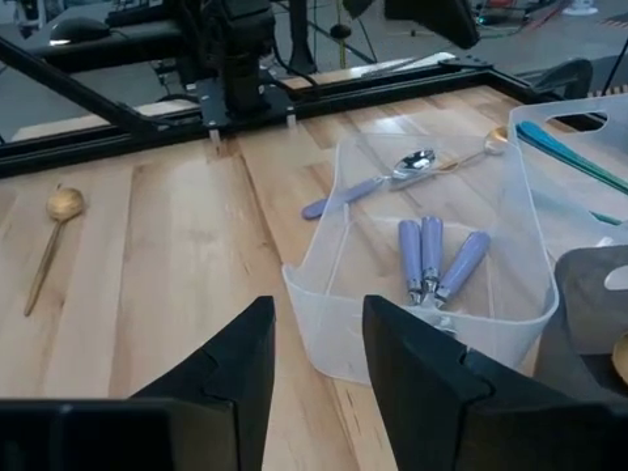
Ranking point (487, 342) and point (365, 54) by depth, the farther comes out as point (365, 54).
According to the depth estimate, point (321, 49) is 329 centimeters from the camera.
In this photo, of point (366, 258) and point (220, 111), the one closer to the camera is point (366, 258).
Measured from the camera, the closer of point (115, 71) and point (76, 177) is point (76, 177).
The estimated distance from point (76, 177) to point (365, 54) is 318 centimeters.
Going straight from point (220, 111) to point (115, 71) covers 49 centimeters.
